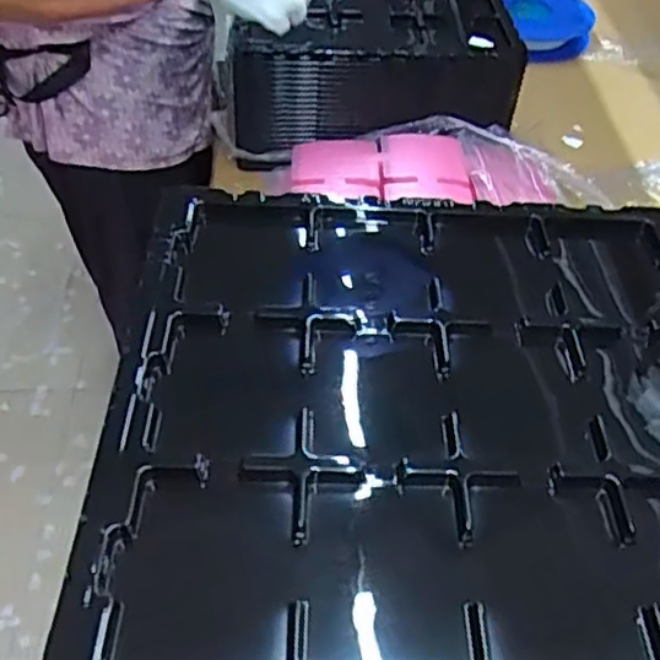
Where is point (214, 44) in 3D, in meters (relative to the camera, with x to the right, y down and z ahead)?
(-0.172, -0.422, 1.105)

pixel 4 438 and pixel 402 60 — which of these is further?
pixel 4 438

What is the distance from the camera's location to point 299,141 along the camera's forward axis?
93.2cm

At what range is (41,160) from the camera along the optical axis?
1.050 meters

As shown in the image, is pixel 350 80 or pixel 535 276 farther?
pixel 350 80

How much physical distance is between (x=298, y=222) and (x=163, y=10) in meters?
0.600

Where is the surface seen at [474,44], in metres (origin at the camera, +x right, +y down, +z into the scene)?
(0.175, -0.346, 0.897)

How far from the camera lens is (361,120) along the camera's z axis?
92.3 cm

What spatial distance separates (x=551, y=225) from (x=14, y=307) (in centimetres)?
164.0

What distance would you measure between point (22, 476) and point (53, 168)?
2.559 feet

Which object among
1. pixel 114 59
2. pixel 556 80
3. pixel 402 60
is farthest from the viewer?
pixel 556 80

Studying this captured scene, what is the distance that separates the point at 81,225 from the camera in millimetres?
1115

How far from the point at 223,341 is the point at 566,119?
2.521 feet

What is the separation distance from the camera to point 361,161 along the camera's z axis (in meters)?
0.894

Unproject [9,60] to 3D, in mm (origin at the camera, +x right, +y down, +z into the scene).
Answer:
(-405, -341, 955)

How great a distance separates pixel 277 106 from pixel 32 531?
3.292ft

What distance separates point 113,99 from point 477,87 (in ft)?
1.577

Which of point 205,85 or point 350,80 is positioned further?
point 205,85

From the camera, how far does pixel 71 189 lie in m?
1.074

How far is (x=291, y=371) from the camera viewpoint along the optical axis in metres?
0.477

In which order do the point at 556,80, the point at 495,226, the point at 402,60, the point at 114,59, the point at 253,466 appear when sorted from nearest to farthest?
the point at 253,466
the point at 495,226
the point at 402,60
the point at 114,59
the point at 556,80

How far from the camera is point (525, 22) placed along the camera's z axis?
127.4 centimetres

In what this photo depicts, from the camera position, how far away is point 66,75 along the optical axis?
3.213 ft
